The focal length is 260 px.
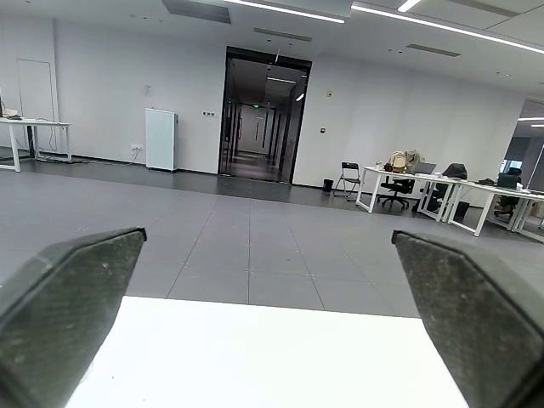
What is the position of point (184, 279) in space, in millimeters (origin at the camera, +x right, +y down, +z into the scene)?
(-531, 370, 1583)

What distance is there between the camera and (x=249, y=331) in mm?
358

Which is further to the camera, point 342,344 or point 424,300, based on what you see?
point 342,344

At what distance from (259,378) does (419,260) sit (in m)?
0.276

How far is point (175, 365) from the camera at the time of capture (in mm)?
294

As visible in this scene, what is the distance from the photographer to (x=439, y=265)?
2.88 inches

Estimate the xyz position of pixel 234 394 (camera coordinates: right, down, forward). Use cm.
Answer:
(-3.8, 18.4, 27.0)

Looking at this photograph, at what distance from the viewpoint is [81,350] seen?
67 mm

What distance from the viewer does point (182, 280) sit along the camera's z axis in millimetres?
1570

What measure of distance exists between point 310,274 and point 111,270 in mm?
1855

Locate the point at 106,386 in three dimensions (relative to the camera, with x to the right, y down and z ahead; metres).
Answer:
(-0.165, 0.169, 0.258)

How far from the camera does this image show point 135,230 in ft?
0.291

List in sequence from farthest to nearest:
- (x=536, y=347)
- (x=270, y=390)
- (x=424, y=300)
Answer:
(x=270, y=390) → (x=424, y=300) → (x=536, y=347)

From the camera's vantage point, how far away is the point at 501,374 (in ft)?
0.183

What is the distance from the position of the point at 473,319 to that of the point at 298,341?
0.326 metres

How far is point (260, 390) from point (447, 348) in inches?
10.34

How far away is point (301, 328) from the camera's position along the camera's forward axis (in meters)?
0.379

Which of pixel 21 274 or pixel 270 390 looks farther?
pixel 270 390

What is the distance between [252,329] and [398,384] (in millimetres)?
193

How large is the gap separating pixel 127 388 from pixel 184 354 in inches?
2.50

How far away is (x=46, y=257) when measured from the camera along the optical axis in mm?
62

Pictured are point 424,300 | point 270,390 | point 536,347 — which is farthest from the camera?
point 270,390
